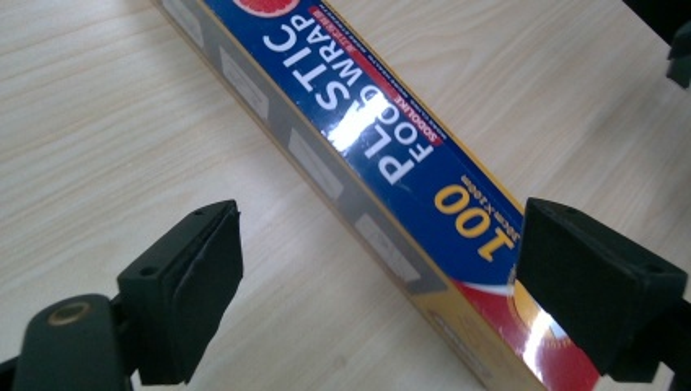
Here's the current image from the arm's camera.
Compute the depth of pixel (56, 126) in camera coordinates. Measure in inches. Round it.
7 inches

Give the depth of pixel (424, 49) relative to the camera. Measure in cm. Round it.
24 centimeters

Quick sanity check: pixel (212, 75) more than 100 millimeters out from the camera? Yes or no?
yes

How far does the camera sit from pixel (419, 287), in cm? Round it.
16 centimeters

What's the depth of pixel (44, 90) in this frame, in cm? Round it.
17 centimeters

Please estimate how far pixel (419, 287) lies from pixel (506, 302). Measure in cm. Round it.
4 centimeters

